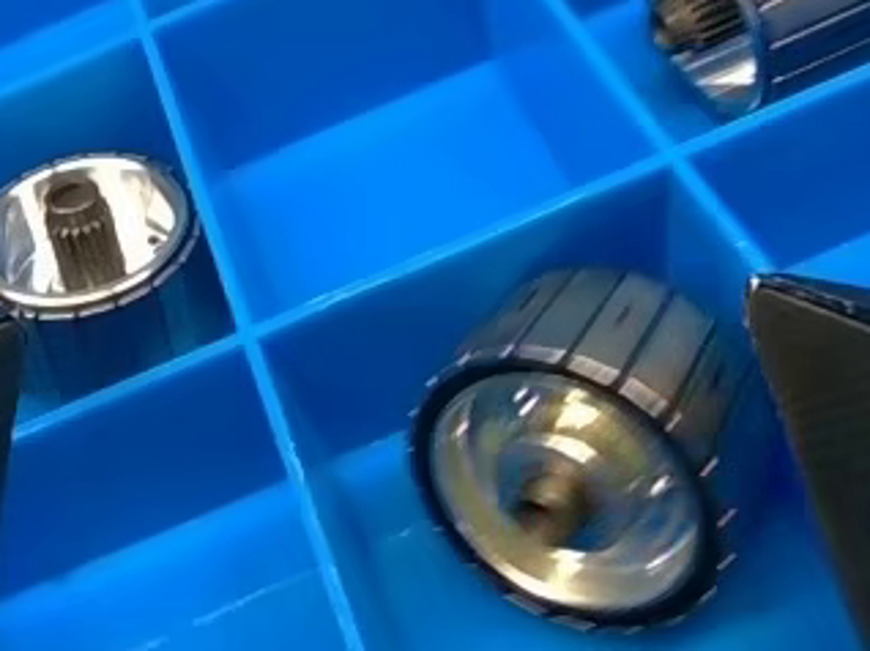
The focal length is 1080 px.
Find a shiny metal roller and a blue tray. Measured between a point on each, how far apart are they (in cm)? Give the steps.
Shiny metal roller: at (592, 436), depth: about 12.0 cm
Blue tray: at (233, 627), depth: about 14.1 cm
Gap in the image plane: about 5.1 cm
Depth gap = 14.1 - 12.0 = 2.1 cm
Total distance = sqrt(gap in the image plane^2 + depth gap^2) = sqrt(5.1^2 + 2.1^2) = 5.5 cm
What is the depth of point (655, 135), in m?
0.128
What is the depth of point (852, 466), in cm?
8.6
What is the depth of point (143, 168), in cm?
16.5
